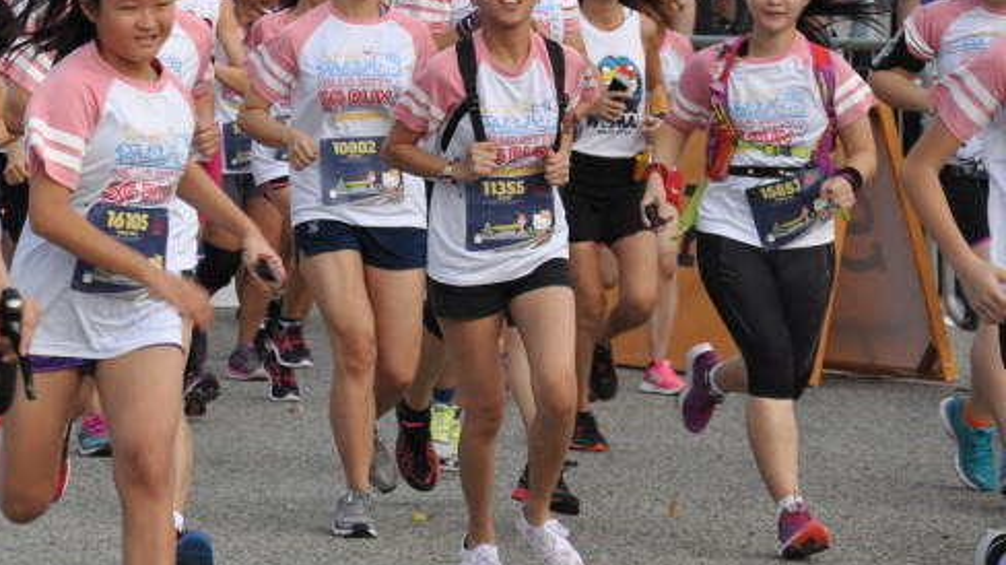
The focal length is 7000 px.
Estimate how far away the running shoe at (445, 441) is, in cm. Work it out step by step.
Edges: (445, 402), (445, 470)
True span across the view ≈ 19.7 cm
Span in pixels = 470 - 402 = 68 px
Depth = focal length · true span / span in pixels = 7000 · 19.7 / 68 = 2027.9 cm
